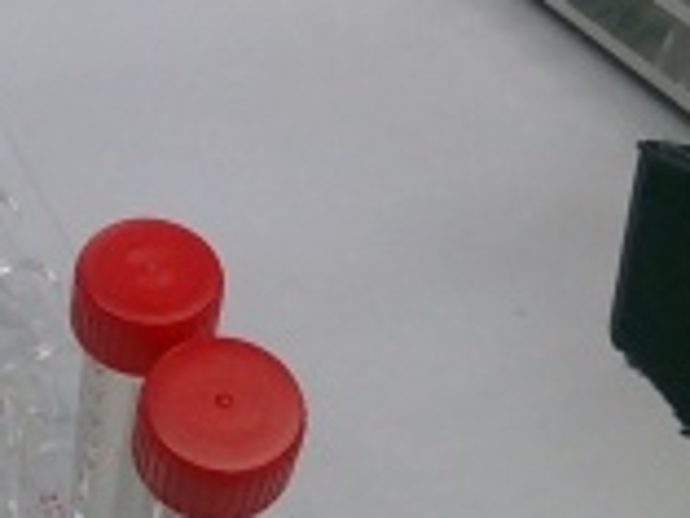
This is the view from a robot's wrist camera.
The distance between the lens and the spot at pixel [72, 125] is 33.2 cm.
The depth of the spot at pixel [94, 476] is 15.1 cm.
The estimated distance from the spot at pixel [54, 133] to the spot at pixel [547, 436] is 18.8 cm.
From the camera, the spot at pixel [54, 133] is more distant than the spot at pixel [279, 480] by 20.9 cm.
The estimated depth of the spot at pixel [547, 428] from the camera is 28.7 cm.
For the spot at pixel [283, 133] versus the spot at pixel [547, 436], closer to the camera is the spot at pixel [547, 436].
